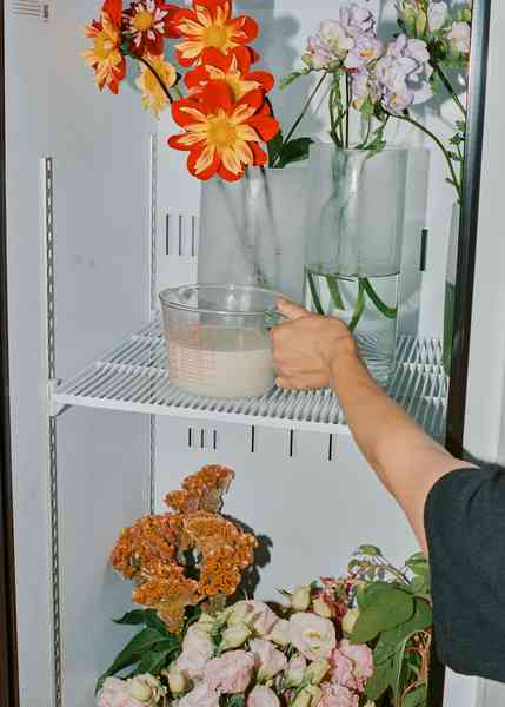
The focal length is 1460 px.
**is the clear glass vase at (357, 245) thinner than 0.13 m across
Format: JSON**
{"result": true}

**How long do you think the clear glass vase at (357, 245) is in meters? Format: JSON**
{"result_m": 0.25}

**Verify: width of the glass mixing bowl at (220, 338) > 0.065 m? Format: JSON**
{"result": true}

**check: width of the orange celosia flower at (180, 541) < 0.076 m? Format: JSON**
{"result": false}

